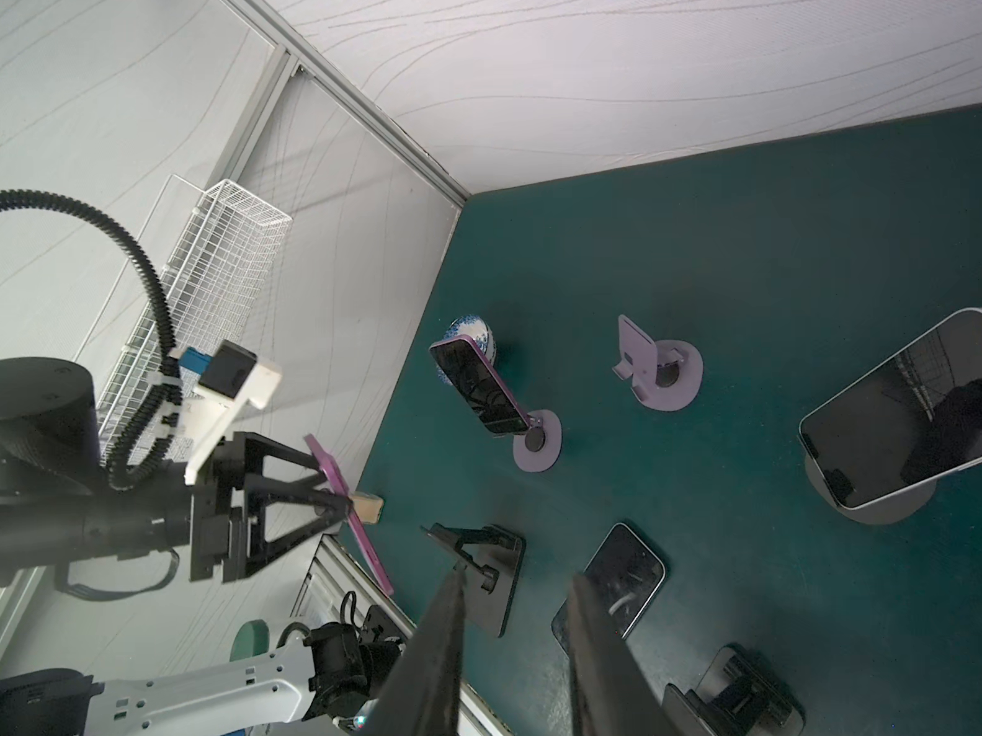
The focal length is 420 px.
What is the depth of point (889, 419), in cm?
29.4
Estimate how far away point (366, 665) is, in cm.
54.5
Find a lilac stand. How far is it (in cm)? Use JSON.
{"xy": [644, 354], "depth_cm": 44.6}
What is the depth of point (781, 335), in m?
0.447
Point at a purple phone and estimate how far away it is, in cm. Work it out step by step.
Location: (482, 389)
Edges: (446, 340), (514, 434)
Apparent span = sqrt((514 - 446)**2 + (434 - 340)**2) = 116 px
Real span ~ 14.9 cm
Distance = focal length * real span / apparent span = 420 * 14.9 / 116 = 53.9 cm
